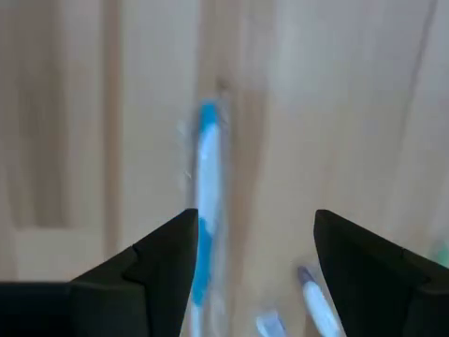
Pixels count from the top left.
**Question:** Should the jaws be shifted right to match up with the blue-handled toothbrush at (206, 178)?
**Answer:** No.

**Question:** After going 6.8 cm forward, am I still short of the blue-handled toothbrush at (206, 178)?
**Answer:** No.

